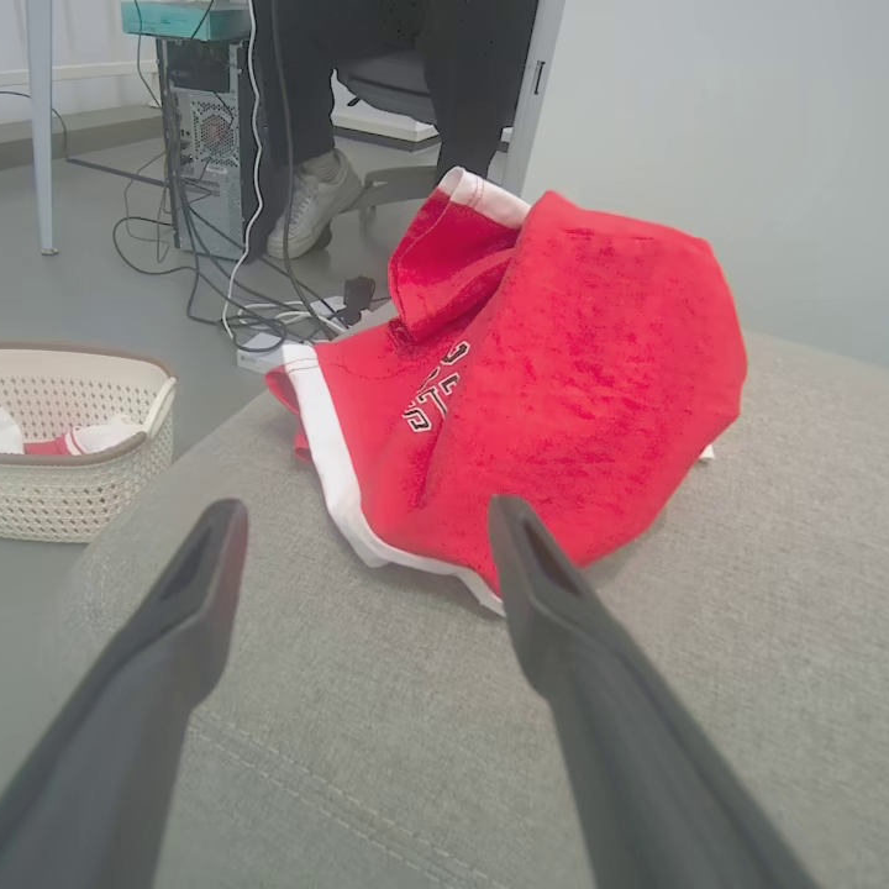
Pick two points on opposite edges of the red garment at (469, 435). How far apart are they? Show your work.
Real size ≈ 18.8 cm
Edge pixels: (358, 553), (666, 226)
Size in pixels = sqrt((666 - 358)^2 + (553 - 226)^2) = 449 px
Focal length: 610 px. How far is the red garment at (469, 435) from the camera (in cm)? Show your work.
Distance = focal length * real size / size in pixels = 610 * 18.8 / 449 = 25.5 cm
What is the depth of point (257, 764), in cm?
19.5
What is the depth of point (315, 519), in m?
0.269
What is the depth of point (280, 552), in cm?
25.4
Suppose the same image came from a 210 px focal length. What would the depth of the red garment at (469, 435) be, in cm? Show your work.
Distance = focal length * real size / size in pixels = 210 * 18.8 / 449 = 8.8 cm
